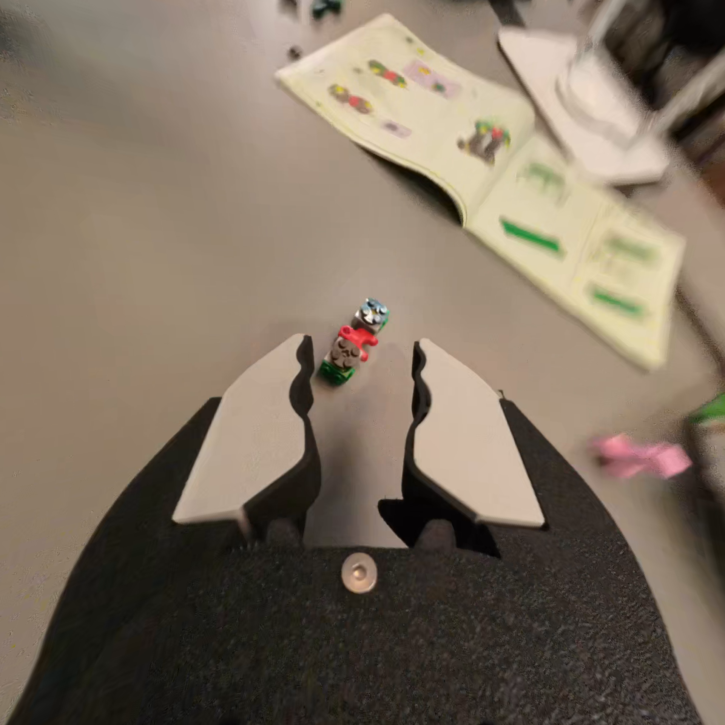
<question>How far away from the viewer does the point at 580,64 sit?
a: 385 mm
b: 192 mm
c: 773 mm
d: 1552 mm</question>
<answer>a</answer>
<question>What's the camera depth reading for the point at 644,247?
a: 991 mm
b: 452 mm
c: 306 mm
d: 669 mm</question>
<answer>c</answer>
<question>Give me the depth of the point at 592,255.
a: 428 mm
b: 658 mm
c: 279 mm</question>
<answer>c</answer>
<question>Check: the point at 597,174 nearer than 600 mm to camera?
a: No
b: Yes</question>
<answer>b</answer>
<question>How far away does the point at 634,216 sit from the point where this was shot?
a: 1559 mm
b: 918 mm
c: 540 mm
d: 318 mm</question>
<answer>d</answer>
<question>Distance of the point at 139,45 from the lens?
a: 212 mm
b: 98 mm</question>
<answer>a</answer>
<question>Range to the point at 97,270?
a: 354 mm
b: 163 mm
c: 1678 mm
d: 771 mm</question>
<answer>b</answer>
